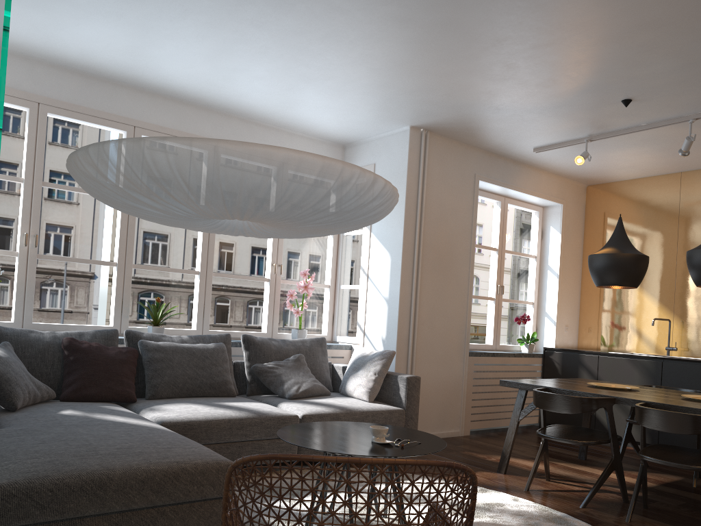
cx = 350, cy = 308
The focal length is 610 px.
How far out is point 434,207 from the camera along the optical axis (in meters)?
5.55

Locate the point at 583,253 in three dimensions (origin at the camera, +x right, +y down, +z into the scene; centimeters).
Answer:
(272, -65, 706)

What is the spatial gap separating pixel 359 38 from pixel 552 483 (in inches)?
127

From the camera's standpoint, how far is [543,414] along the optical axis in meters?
4.15

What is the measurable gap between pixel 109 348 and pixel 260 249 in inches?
2006

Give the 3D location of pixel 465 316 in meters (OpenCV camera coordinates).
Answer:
(1.11, 0.08, 5.84)

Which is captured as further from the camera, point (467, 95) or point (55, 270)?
point (55, 270)

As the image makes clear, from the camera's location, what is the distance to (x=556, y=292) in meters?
6.77

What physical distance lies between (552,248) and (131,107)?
460 centimetres

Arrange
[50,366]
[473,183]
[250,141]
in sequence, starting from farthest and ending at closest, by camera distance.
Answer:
[473,183] > [250,141] > [50,366]

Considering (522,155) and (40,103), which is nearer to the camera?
(40,103)

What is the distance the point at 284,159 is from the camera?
214 centimetres

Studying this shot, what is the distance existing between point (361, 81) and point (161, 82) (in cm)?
156

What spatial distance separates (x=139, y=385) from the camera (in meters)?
4.14

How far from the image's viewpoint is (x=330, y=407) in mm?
4296

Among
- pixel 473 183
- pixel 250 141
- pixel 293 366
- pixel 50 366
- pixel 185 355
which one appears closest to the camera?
pixel 50 366

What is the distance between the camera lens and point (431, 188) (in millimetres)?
5519

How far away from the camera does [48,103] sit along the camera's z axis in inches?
174

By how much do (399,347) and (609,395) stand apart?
1.93 meters

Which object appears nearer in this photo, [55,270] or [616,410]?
[616,410]

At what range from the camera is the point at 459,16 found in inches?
134

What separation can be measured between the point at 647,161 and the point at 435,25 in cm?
344

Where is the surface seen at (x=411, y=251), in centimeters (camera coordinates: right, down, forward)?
(54, -50, 538)
